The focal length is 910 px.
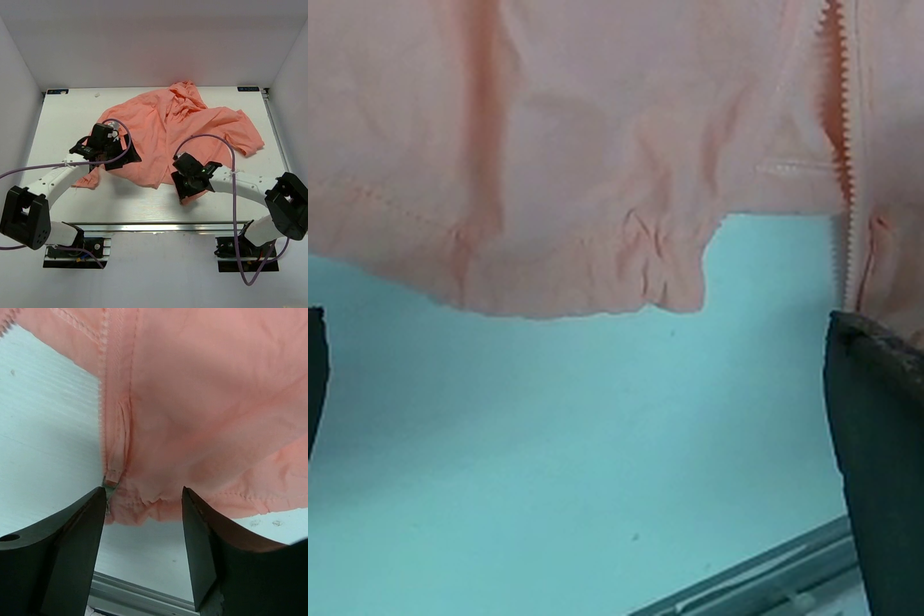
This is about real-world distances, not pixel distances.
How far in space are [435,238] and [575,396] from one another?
0.266 ft

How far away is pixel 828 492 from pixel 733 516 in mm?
53

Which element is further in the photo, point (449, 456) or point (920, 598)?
point (449, 456)

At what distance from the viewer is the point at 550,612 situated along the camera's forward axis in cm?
32.9

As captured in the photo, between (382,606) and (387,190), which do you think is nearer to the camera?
(387,190)

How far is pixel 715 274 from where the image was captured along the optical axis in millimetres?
306

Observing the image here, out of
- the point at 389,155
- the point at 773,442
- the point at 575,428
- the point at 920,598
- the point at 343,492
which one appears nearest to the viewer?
the point at 920,598

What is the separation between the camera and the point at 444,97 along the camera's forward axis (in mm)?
218

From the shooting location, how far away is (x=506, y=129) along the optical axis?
22.7cm

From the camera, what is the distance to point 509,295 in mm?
261

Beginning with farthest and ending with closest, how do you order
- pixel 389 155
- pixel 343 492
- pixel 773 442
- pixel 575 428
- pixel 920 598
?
pixel 773 442
pixel 575 428
pixel 343 492
pixel 389 155
pixel 920 598

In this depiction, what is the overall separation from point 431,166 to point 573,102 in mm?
42

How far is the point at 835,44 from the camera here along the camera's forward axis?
0.938 ft

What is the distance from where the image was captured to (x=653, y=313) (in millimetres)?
299

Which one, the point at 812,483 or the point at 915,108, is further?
the point at 812,483

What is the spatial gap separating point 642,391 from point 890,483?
0.195 metres

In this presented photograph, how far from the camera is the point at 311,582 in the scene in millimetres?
268

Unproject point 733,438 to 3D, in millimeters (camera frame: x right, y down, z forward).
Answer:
(44, 48, 346)

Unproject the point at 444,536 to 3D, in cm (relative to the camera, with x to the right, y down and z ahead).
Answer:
(-5.4, 7.1, 28.9)

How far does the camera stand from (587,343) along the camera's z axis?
0.946 ft

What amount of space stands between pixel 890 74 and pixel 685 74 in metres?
0.087

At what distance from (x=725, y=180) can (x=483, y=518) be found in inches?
5.19

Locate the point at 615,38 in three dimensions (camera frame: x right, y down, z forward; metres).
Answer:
(0.000, -0.073, 0.238)
